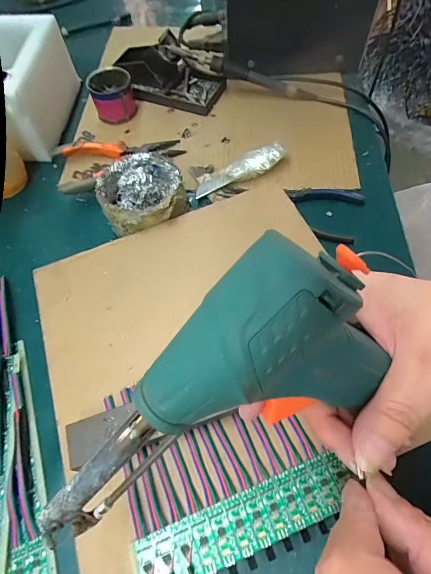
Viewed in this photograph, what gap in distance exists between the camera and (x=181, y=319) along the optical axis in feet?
1.005

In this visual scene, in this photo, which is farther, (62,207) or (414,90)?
(414,90)

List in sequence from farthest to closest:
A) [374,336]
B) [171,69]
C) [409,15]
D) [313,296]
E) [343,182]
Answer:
[409,15], [171,69], [343,182], [374,336], [313,296]

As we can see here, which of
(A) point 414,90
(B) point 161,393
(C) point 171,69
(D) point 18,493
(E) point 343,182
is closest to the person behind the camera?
(B) point 161,393

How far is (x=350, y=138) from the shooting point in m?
0.431

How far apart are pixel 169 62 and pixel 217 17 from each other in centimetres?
11.5

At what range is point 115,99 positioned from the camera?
1.499 feet

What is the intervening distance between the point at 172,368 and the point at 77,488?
7.8 centimetres

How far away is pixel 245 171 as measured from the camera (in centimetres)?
40.2

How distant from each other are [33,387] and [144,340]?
11.6 cm

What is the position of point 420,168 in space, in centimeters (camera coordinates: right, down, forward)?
(86.9, -50.2, 150.6)

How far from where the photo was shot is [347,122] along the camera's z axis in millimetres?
446

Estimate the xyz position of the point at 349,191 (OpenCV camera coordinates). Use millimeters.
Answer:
(148, -106, 393)

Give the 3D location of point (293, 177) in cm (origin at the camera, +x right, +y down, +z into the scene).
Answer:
(9.0, -12.7, 41.2)

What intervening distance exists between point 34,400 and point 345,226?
0.346 meters

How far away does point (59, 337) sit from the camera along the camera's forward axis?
0.982 ft

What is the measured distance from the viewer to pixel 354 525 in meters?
0.129

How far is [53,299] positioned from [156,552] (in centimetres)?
21.2

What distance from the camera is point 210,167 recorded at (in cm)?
43.1

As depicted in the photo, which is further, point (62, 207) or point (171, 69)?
point (171, 69)

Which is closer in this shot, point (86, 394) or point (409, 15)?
point (86, 394)

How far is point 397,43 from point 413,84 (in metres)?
0.252

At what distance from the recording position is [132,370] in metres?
0.283
